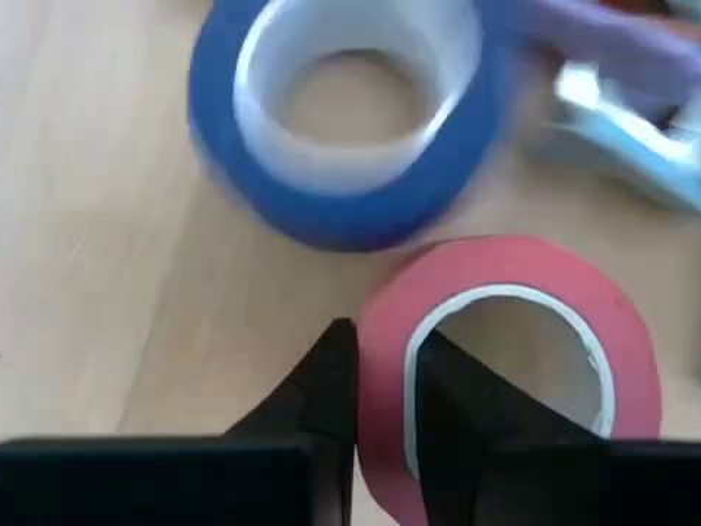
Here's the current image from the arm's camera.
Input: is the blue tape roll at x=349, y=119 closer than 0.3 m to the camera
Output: Yes.
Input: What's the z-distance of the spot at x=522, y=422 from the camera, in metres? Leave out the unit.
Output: 0.062
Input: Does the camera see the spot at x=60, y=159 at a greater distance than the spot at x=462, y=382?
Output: Yes.
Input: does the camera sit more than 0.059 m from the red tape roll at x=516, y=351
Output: Yes.
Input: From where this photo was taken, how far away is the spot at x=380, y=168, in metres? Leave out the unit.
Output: 0.086
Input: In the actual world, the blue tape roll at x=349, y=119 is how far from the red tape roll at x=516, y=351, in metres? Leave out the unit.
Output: 0.070
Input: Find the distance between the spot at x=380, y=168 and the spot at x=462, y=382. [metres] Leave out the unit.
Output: 0.039
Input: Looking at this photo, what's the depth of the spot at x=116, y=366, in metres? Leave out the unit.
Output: 0.117
